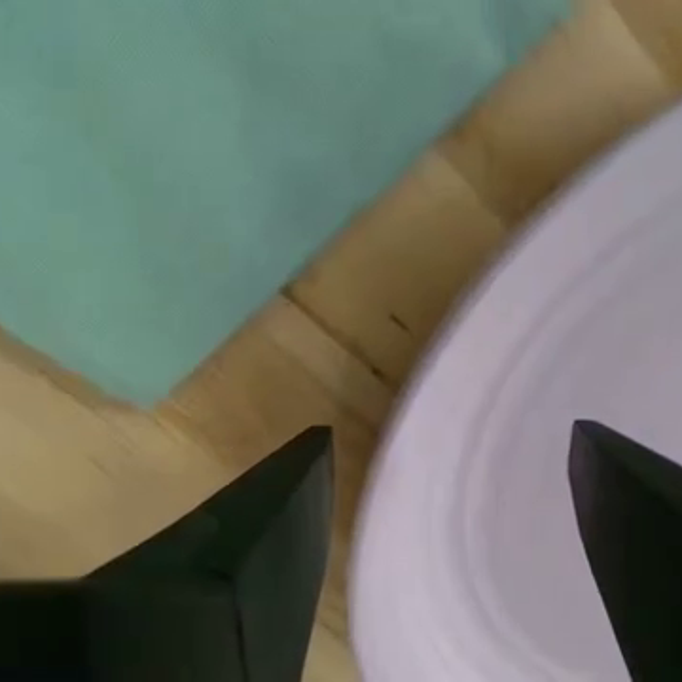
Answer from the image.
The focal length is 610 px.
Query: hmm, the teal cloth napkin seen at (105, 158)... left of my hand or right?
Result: left
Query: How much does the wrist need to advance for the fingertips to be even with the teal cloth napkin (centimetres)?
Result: 2.9 cm
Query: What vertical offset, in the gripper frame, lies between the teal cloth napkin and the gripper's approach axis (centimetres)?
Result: up: 4.8 cm
